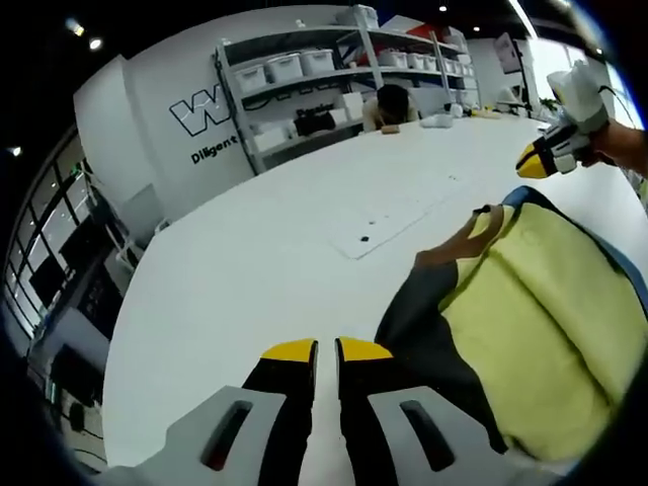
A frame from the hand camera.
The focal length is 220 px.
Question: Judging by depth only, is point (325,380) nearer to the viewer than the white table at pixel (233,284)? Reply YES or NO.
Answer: YES

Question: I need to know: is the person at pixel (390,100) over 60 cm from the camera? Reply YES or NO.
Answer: YES

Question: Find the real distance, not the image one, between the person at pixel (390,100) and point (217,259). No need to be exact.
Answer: The real-world distance between the person at pixel (390,100) and point (217,259) is approximately 139 cm.

